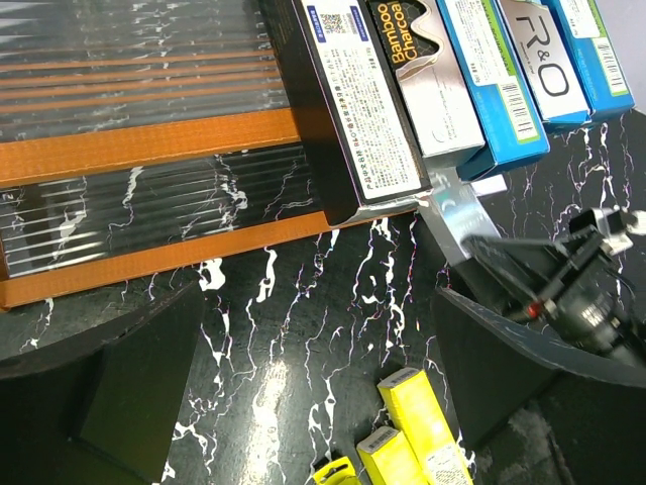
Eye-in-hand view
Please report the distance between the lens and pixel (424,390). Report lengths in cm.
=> Approximately 37.4 cm.
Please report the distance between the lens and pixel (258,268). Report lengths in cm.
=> Approximately 38.1 cm.
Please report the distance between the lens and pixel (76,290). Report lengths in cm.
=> Approximately 31.0 cm.
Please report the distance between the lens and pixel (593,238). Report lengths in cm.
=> Approximately 36.3 cm.
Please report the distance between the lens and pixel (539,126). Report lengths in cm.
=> Approximately 25.8 cm.
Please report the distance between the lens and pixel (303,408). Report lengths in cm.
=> Approximately 36.8 cm.
